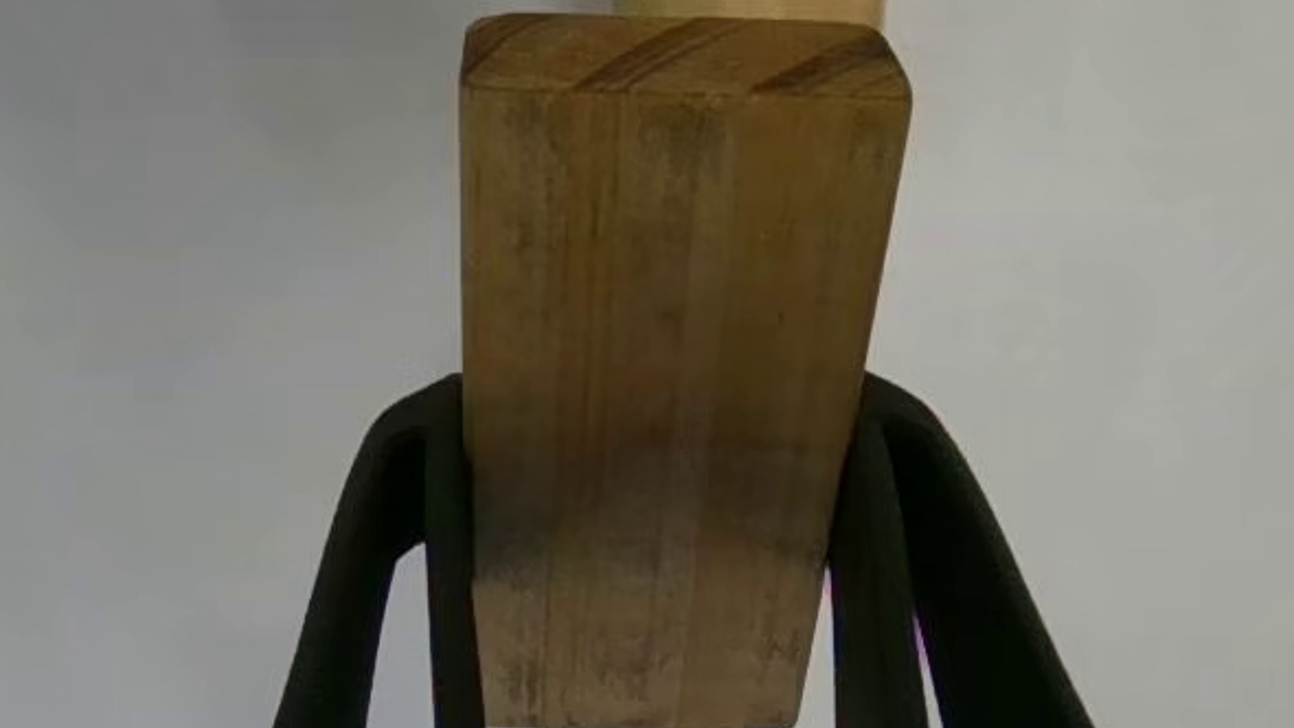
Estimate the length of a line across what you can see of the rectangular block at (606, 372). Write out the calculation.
Real span ≈ 3.2 cm
Endpoints: (464, 370), (861, 377)
Span in pixels = √((861 - 464)² + (377 - 370)²) = 397 px
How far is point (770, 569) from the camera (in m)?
0.126
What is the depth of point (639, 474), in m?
0.121
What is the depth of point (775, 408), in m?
0.117
